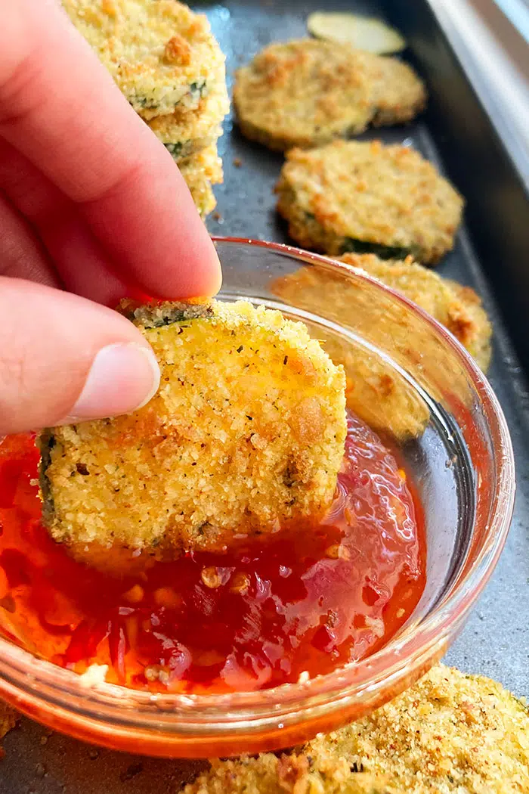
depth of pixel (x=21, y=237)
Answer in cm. 20.8
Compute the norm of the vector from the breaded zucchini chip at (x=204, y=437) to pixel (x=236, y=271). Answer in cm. 5.4
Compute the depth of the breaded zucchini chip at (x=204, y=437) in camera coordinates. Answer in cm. 17.7
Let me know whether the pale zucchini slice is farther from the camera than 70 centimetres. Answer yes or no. no
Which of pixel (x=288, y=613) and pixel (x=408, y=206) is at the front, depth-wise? pixel (x=288, y=613)
